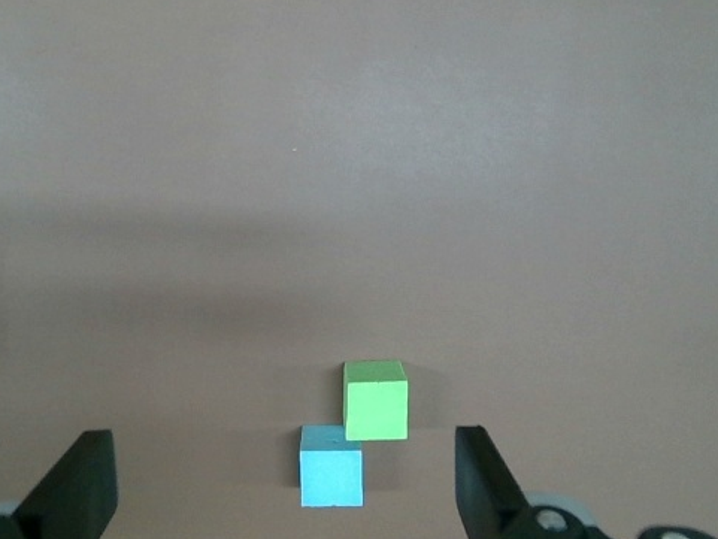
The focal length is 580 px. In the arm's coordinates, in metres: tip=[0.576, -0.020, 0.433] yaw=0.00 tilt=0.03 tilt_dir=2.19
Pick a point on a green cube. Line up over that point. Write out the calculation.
Green cube: pixel (375, 385)
Going straight down, the gripper lands at: (317, 243)
Gap right in the picture ≈ 0.055 m
Gap up in the picture ≈ -0.133 m
Picture right, in the arm's axes = (cos(yaw), sin(yaw)) = (cos(0.00), sin(0.00)) = (1.000, 0.000)
Picture up, in the arm's axes = (-sin(yaw), cos(yaw)) = (0.000, 1.000)
Move = gap right × picture right + gap up × picture up = 0.055 × (1.000, 0.000) + (-0.133) × (0.000, 1.000) = (0.055, -0.133) m
Target = tip + move = (0.576, -0.020) + (0.055, -0.133) = (0.631, -0.153) m
Length of the move = √(0.055² + (-0.133)²) = 0.144 m
Lined up already (within 0.02 m)? 0.144 ≥ 0.02, so no
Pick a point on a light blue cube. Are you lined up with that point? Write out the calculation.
Light blue cube: pixel (332, 462)
Going straight down, the gripper lands at: (317, 243)
Gap right in the picture ≈ 0.012 m
Gap up in the picture ≈ -0.210 m
Picture right, in the arm's axes = (cos(yaw), sin(yaw)) = (cos(0.00), sin(0.00)) = (1.000, 0.000)
Picture up, in the arm's axes = (-sin(yaw), cos(yaw)) = (0.000, 1.000)
Move = gap right × picture right + gap up × picture up = 0.012 × (1.000, 0.000) + (-0.210) × (0.000, 1.000) = (0.012, -0.210) m
Target = tip + move = (0.576, -0.020) + (0.012, -0.210) = (0.588, -0.230) m
Length of the move = √(0.012² + (-0.210)²) = 0.210 m
Lined up (within 0.02 m)? 0.210 ≥ 0.02, so no
